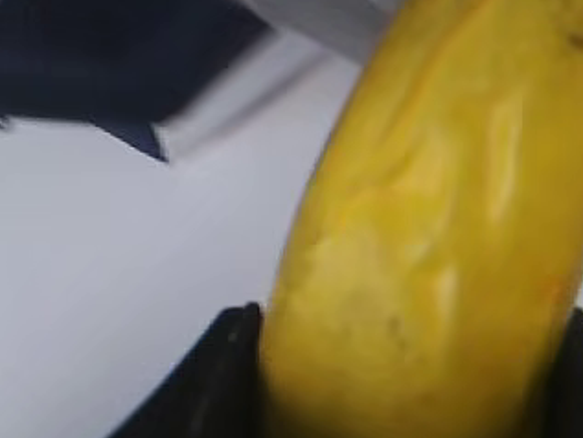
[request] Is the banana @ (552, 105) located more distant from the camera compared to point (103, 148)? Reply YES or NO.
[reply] NO
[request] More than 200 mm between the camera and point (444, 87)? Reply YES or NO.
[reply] NO
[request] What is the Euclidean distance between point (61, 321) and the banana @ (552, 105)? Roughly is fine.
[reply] 324 mm
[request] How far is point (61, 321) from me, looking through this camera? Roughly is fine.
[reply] 389 mm
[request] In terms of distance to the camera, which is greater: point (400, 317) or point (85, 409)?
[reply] point (85, 409)
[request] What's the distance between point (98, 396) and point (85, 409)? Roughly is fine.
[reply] 7 mm
